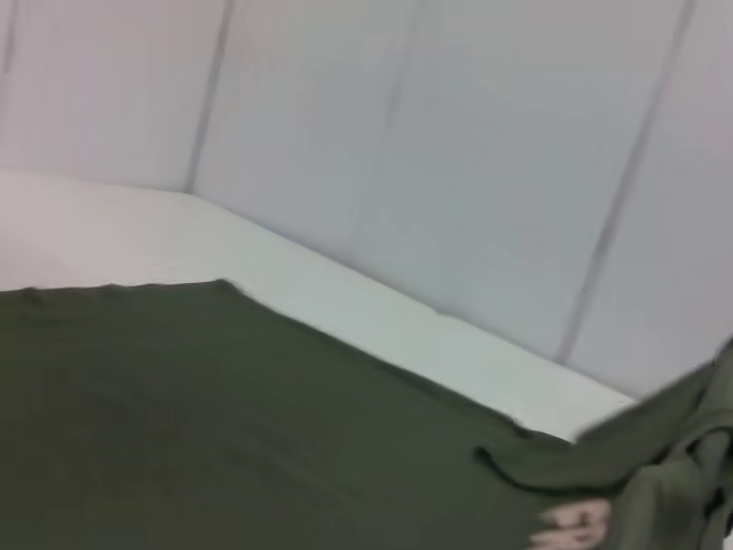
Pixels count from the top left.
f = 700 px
Which has the larger distance to the camera, point (393, 287) or point (510, 532)?
point (393, 287)
Calculate the distance from point (597, 25) to point (510, 532).
69.4 cm
Order point (521, 447) and point (412, 175) by distance to the camera: which is closest?
point (521, 447)
How far from the camera would you say point (597, 25) is?
90.9 cm
How far away from the viewer does point (621, 142) sit?
90.0 cm
Say the depth of point (694, 62).
84.7 cm
